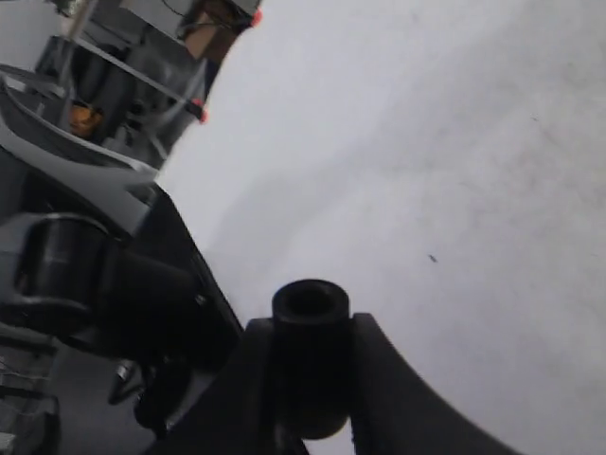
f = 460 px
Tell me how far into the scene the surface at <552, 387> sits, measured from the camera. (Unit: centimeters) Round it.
23 cm or so.
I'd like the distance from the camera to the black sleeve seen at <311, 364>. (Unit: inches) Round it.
I'd estimate 4 in.
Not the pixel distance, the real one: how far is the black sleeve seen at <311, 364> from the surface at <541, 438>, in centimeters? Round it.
My estimate is 18 cm.
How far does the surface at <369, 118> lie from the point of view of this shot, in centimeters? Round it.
Close to 41 cm.
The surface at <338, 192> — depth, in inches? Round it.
About 16 in.
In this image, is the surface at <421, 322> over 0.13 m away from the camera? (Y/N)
Y
